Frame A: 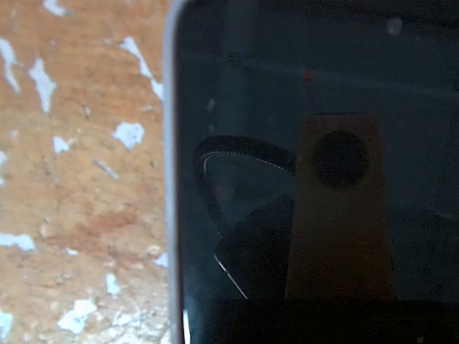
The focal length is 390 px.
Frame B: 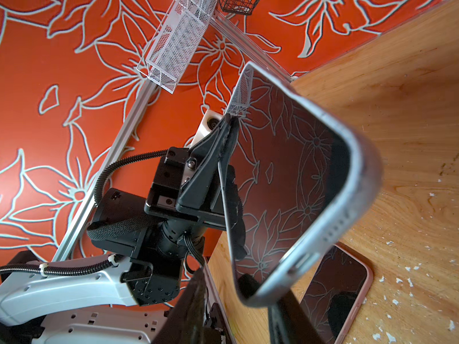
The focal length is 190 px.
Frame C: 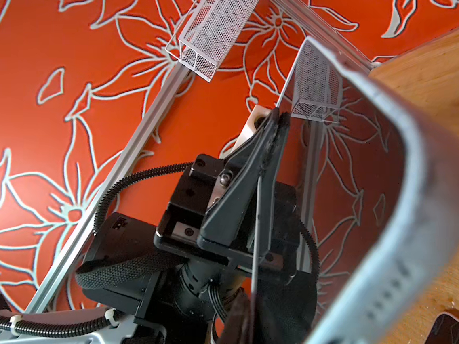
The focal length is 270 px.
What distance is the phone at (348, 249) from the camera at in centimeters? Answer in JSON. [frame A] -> {"value_cm": 7.9}
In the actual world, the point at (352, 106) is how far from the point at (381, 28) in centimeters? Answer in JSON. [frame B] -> {"value_cm": 20.9}
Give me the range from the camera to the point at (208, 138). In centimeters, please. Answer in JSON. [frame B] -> {"value_cm": 18.3}
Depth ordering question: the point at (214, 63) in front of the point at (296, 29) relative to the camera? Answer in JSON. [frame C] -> {"value": true}
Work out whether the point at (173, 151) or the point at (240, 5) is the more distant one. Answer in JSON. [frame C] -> {"value": "point at (173, 151)"}
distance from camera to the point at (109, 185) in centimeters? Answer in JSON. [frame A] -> {"value_cm": 10.3}
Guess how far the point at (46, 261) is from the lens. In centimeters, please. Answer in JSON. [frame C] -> {"value_cm": 66.3}
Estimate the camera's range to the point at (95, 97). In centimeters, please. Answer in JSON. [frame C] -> {"value_cm": 65.5}
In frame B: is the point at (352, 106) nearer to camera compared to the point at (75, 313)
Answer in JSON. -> {"value": false}
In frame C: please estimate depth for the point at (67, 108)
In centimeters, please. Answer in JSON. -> {"value_cm": 65.0}
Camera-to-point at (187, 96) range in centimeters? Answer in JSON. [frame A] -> {"value_cm": 9.1}
